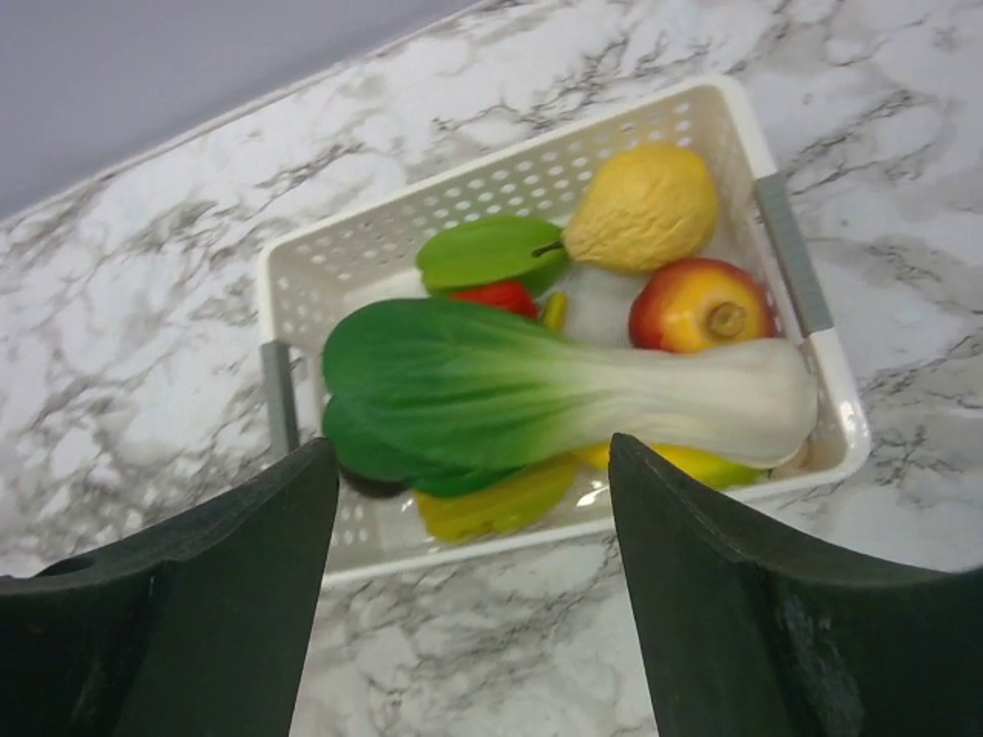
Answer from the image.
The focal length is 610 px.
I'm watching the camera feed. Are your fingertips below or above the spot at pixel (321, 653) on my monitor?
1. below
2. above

2

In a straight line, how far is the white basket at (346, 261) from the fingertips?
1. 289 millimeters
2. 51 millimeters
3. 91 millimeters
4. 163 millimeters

1

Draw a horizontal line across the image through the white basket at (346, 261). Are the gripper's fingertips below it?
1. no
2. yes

2

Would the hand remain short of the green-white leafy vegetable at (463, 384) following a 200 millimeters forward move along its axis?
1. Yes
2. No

2

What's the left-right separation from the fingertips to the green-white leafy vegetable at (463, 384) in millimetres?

9 millimeters left

